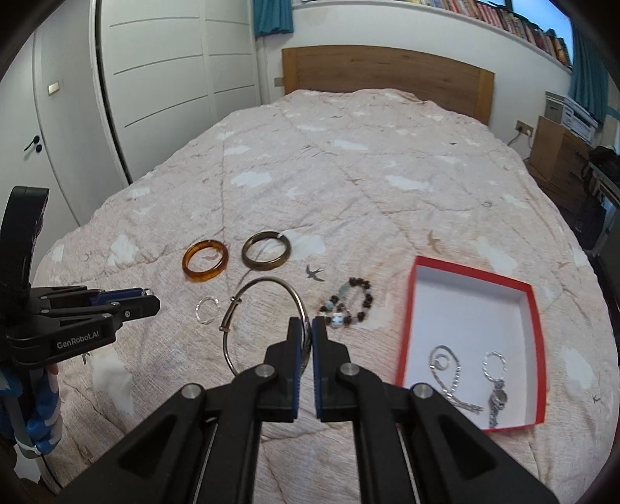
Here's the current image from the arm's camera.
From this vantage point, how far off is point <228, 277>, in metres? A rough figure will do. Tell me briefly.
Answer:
Along the camera's viewing axis, point <228, 277> is 0.32 m out.
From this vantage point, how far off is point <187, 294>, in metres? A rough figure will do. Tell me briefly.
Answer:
Along the camera's viewing axis, point <187, 294> is 0.31 m out.
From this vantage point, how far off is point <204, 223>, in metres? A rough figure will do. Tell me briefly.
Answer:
Along the camera's viewing axis, point <204, 223> is 0.41 m out.
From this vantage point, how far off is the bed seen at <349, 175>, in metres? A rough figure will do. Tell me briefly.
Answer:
Along the camera's viewing axis, the bed seen at <349, 175> is 0.53 m out.
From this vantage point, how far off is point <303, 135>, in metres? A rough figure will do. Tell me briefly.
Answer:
Along the camera's viewing axis, point <303, 135> is 0.76 m out.
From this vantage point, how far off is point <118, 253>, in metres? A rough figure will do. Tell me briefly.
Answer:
Along the camera's viewing axis, point <118, 253> is 0.37 m out.
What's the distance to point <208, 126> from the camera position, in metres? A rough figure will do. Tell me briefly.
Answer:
From the lens, point <208, 126> is about 1.28 m away.
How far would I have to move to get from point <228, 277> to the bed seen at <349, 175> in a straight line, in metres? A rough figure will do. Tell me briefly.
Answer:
The Euclidean distance from point <228, 277> to the bed seen at <349, 175> measures 0.37 m.
